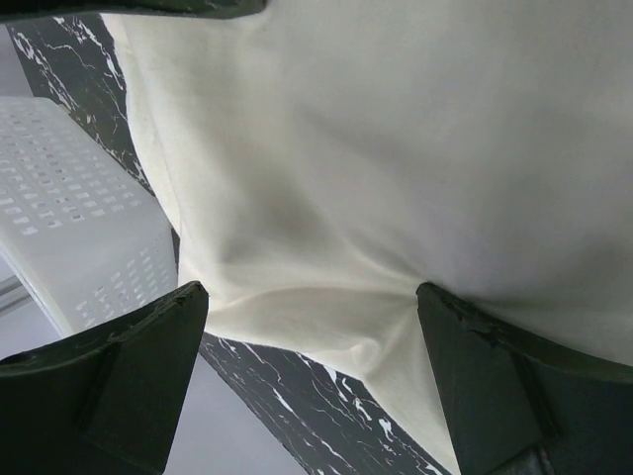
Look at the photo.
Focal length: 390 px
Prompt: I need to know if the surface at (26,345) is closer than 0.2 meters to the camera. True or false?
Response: false

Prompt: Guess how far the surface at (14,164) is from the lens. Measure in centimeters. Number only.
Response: 26.2

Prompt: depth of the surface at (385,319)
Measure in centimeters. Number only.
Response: 15.1

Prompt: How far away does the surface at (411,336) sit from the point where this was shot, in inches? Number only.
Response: 5.8

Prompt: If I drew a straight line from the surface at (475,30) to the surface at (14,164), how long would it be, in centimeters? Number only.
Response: 30.0

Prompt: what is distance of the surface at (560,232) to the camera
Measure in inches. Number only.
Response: 3.9

